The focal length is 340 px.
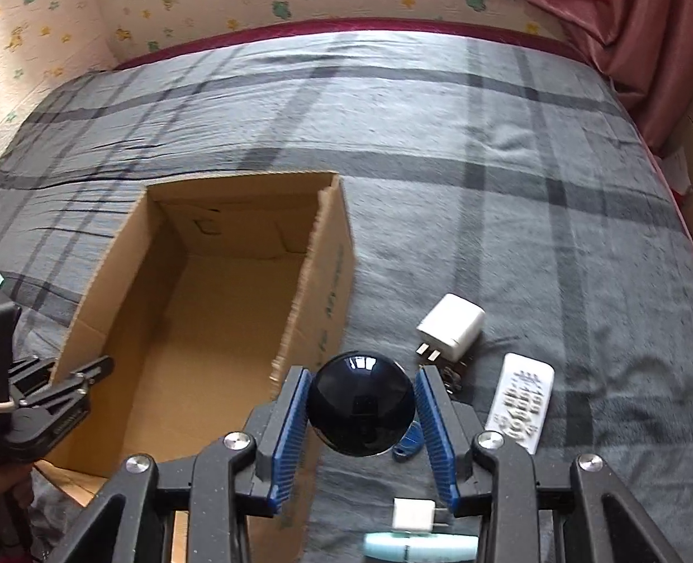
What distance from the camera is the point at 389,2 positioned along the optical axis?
0.901m

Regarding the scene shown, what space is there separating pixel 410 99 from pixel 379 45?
0.869 feet

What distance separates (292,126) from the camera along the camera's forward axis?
523 millimetres

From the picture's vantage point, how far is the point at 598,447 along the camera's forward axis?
0.216 metres

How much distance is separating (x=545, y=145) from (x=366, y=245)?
0.346 meters

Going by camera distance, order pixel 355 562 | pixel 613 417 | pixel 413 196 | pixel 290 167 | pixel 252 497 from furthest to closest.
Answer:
pixel 290 167 > pixel 413 196 > pixel 613 417 > pixel 355 562 > pixel 252 497

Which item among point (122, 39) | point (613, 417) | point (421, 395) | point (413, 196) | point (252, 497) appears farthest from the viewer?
point (122, 39)

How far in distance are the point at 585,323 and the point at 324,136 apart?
43.7cm

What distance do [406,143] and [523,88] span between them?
1.080 ft

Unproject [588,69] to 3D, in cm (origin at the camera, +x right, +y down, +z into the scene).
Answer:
(59.2, -53.6, 57.2)

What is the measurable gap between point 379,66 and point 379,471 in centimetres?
70.0

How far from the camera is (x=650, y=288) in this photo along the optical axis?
287 mm

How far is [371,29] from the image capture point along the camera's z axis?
862 millimetres

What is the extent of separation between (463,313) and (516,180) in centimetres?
23.4

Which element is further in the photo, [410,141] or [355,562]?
[410,141]

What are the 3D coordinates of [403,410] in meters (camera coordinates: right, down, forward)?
(0.018, 0.041, 0.103)

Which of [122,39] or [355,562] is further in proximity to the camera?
[122,39]

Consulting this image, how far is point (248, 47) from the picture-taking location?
76.4cm

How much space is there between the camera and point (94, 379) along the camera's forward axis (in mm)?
230

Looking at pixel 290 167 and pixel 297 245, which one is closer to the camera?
pixel 297 245

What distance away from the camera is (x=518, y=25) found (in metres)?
0.827

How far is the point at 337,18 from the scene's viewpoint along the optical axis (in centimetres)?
99.1

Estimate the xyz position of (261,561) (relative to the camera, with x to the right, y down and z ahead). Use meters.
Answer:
(-0.052, 0.162, 0.146)
